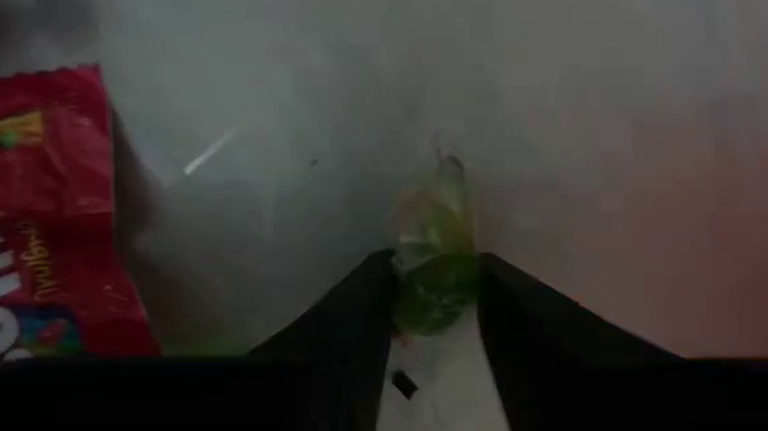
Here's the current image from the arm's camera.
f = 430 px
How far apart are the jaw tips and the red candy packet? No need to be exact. 8 cm
